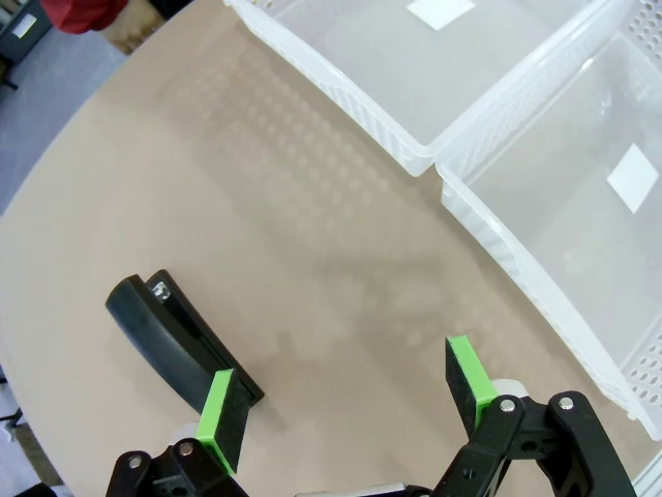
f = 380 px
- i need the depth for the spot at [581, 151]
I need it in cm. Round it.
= 23
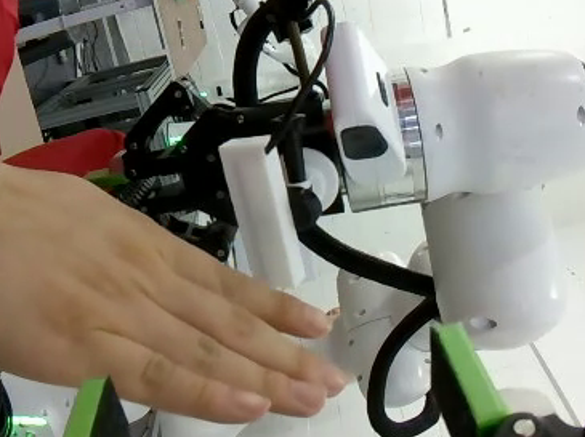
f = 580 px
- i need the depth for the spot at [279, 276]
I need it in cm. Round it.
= 28
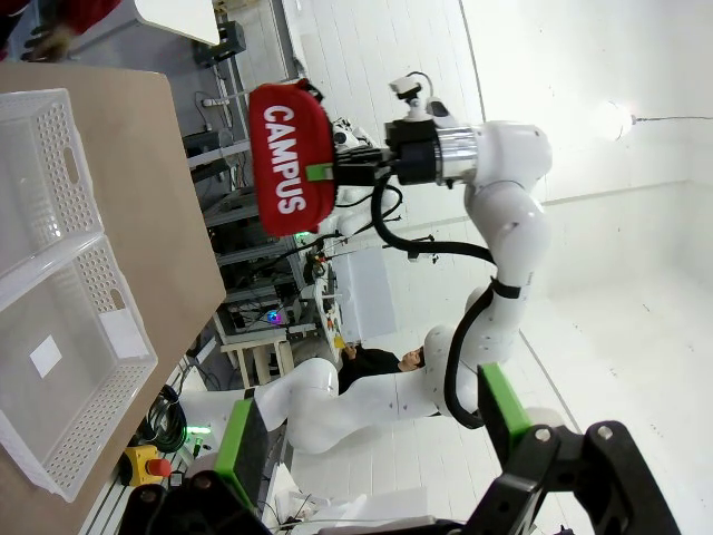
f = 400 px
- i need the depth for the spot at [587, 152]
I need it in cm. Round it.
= 377
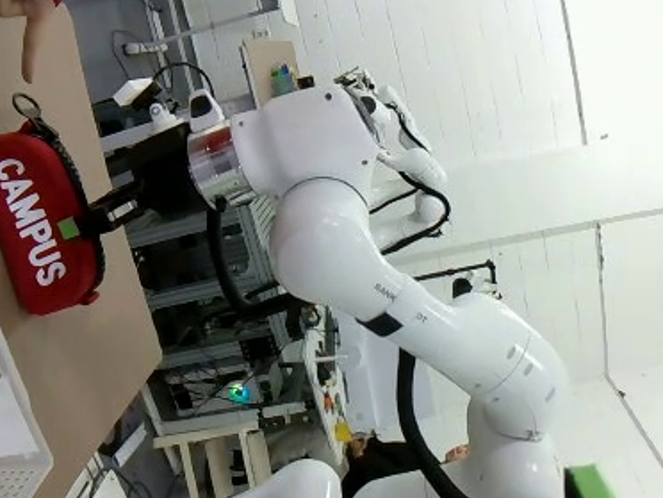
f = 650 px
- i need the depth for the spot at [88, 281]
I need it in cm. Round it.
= 69
